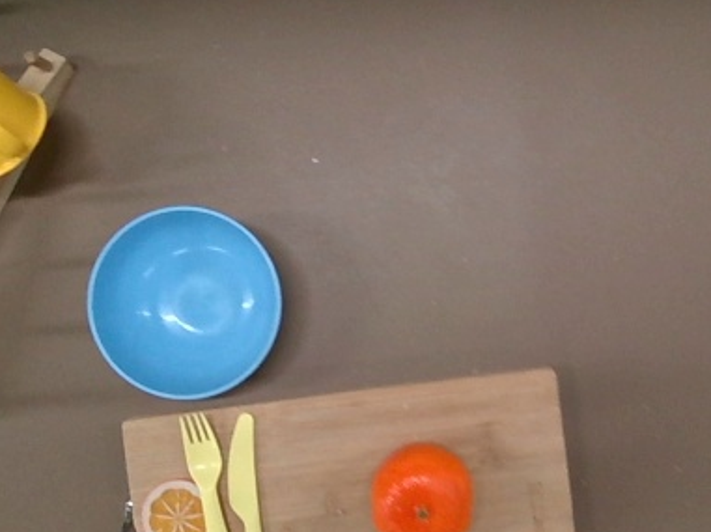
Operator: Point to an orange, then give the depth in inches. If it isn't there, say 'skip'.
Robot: (424,497), 19 inches
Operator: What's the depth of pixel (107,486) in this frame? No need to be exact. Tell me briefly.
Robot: Close to 23 inches.
